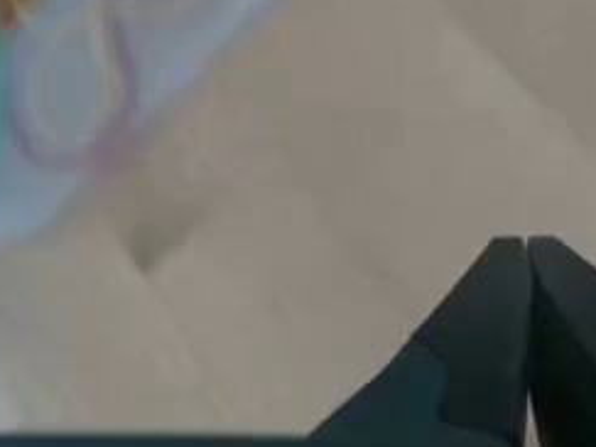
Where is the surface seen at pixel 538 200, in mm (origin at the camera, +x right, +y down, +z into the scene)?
(49, -5, 159)

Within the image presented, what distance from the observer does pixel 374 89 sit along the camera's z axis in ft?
0.590

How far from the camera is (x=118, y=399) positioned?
19.9 centimetres

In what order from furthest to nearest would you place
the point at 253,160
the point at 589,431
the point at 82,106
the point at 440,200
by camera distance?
the point at 82,106
the point at 253,160
the point at 440,200
the point at 589,431

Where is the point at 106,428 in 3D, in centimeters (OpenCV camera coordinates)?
(-4.3, 4.7, 19.9)

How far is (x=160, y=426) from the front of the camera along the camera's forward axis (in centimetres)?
19.2

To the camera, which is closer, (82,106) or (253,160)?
(253,160)

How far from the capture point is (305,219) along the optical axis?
18.3 centimetres

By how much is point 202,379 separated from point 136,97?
0.072 m

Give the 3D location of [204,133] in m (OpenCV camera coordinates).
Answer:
(-0.022, -0.022, 0.200)

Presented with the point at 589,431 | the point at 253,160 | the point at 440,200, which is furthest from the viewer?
the point at 253,160

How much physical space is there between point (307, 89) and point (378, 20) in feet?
0.076

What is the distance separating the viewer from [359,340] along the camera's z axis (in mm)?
173

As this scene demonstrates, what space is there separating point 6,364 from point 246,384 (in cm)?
6.8

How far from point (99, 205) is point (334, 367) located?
0.076 meters

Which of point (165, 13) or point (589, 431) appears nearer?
point (589, 431)

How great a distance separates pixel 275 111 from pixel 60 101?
64 mm

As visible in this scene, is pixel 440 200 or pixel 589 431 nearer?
pixel 589 431

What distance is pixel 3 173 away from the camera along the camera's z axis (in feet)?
0.741

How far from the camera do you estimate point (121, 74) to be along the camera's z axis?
213mm

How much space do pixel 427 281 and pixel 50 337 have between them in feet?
0.320

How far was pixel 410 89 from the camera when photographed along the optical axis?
176 millimetres

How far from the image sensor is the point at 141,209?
8.06 inches
